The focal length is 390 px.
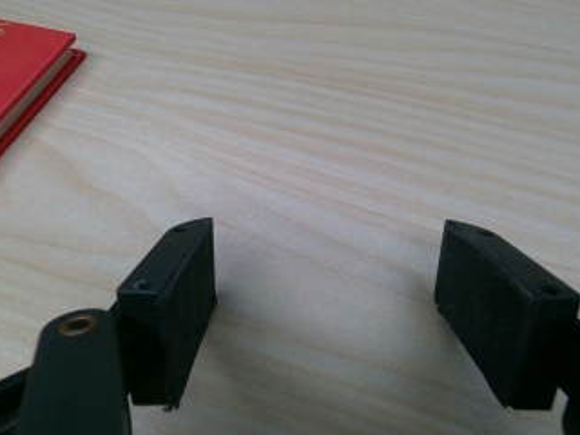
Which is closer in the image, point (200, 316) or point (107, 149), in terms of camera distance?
point (200, 316)

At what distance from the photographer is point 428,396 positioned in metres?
0.094

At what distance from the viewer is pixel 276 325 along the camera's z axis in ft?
0.336

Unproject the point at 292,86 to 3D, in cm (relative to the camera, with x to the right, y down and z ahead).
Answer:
(0.1, -5.0, 15.0)

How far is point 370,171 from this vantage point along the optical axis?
12.9 centimetres

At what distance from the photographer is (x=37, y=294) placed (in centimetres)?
10.6

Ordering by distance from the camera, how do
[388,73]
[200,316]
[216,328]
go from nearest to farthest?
[200,316] → [216,328] → [388,73]

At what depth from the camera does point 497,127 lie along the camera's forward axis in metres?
0.139

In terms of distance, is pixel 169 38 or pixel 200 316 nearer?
pixel 200 316

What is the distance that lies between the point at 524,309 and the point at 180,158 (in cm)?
10.7

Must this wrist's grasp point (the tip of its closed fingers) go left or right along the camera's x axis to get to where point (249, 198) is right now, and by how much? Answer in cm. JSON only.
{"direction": "left", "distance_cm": 2.1}

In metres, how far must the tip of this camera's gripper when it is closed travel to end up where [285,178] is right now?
0.028

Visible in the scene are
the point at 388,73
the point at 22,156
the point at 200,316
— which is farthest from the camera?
the point at 388,73

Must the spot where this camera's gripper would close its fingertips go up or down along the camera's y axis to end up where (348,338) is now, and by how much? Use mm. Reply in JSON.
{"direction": "down", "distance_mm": 22}

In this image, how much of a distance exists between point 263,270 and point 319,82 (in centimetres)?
8.0

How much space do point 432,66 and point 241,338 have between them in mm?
127

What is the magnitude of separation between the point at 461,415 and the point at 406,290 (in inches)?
1.26

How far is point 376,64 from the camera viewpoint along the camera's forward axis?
157 millimetres

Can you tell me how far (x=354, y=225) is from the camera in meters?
0.118

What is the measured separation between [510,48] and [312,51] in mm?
82

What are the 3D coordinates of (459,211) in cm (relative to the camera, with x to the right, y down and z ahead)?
(5.2, -0.2, 12.1)

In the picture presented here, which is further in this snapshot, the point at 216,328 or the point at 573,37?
the point at 573,37

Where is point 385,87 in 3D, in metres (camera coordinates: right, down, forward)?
(0.036, -0.049, 0.149)

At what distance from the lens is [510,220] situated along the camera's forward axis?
4.71 inches

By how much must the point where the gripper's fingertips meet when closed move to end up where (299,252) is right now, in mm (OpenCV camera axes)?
(-5, 2, 1)

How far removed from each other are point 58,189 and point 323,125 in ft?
0.296

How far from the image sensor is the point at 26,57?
0.141 metres
